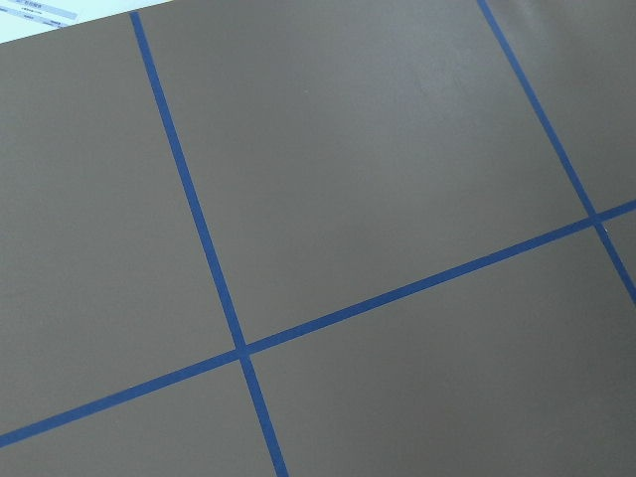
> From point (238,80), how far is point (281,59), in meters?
0.056 meters.
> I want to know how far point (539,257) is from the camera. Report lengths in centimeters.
49.2 centimeters.
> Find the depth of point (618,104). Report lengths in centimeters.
54.7 centimeters.
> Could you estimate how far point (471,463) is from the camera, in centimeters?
43.6 centimeters.
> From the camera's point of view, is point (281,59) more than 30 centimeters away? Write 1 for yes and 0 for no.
1
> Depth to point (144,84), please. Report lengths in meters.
0.507 meters.
